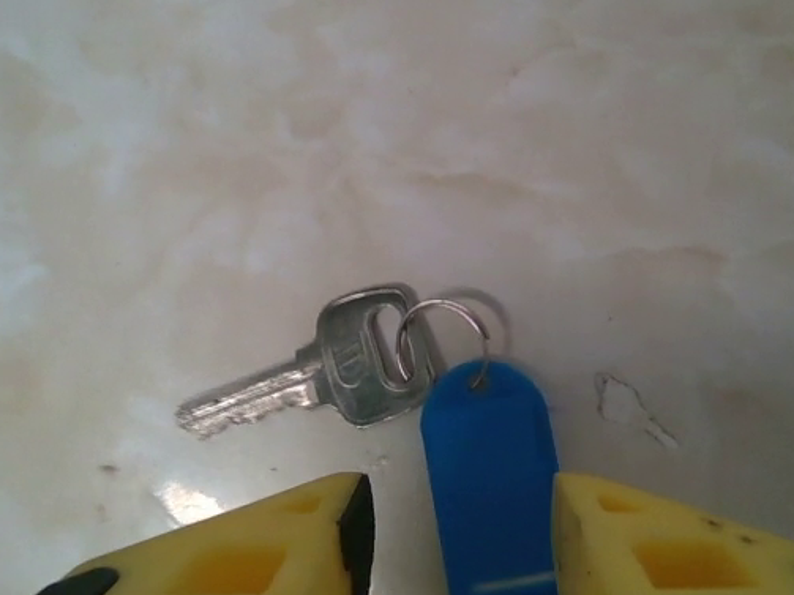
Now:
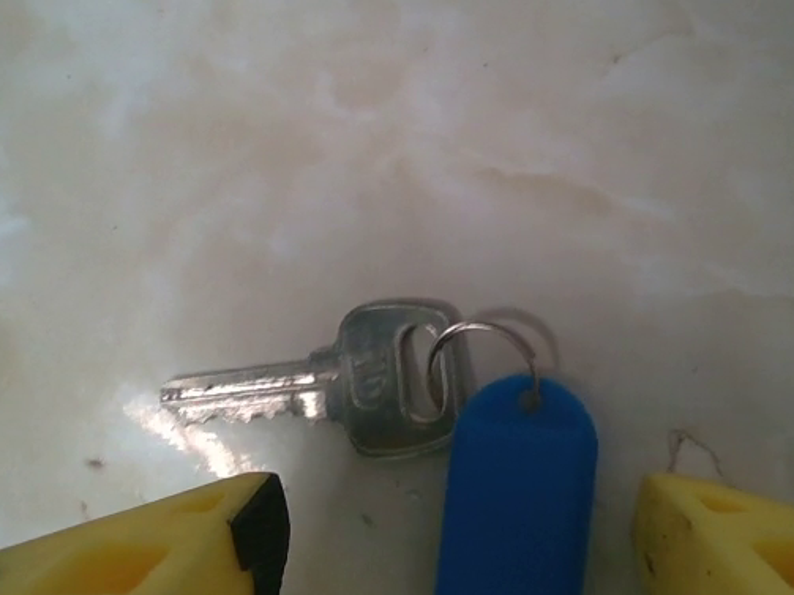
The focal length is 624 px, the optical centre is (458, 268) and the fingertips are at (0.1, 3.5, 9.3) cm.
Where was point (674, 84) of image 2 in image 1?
[564, 86]
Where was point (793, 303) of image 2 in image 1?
[684, 252]
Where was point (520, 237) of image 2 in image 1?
[456, 225]
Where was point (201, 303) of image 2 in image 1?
[196, 319]
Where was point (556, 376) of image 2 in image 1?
[500, 358]
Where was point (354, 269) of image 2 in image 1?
[323, 270]
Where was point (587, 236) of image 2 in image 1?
[510, 218]
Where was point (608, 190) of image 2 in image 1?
[520, 179]
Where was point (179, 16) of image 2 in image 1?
[161, 86]
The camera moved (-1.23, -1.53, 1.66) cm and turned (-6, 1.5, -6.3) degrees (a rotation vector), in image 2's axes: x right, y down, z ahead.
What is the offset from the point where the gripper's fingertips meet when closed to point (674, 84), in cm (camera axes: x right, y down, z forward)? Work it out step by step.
In image 1: (564, 86)
Lens distortion: small
Corrected for the turn = (564, 86) rotated by (6, -1.5, 6.3) degrees = (574, 26)
Disparity in x = 574 − 674 = -100 px
Pixels from centre = 574 − 458 = 116 px
Depth = (focal length × move right − pixels from centre × move ahead) ÷ disparity = (624 × (-1.23) − 116 × 1.66) ÷ (-100) = (-767.52 − 192.56) ÷ (-100) = -960.08 ÷ (-100) = 9.6 cm
Right of the camera = (x − centre x) × depth ÷ focal length = (674 − 458) × 9.6 ÷ 624 = 3.3 cm
Down from the camera = (y − centre y) × depth ÷ focal length = (84 − 268) × 9.6 ÷ 624 = -2.8 cm
From the fingertips = (right, down, depth) − fingertips = (3.3, -2.8, 9.6) − (0.1, 3.5, 9.3) = (3.2, -6.3, 0.3) cm
Between the fingers? no
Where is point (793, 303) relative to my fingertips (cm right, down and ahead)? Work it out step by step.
In image 1: (684, 252)
Lens distortion: small
Corrected for the turn = (684, 252) rotated by (6, -1.5, 6.3) degrees = (671, 211)
Disparity in x = 671 − 793 = -122 px
Pixels from centre = 671 − 458 = 213 px
Depth = (focal length × move right − pixels from centre × move ahead) ÷ disparity = (624 × (-1.23) − 213 × 1.66) ÷ (-122) = (-767.52 − 353.58) ÷ (-122) = -1121.1 ÷ (-122) = 9.2 cm
Right of the camera = (x − centre x) × depth ÷ focal length = (793 − 458) × 9.2 ÷ 624 = 4.9 cm
Down from the camera = (y − centre y) × depth ÷ focal length = (303 − 268) × 9.2 ÷ 624 = 0.5 cm
From the fingertips = (right, down, depth) − fingertips = (4.9, 0.5, 9.2) − (0.1, 3.5, 9.3) = (4.8, -3.0, -0.1) cm
Between the fingers? no
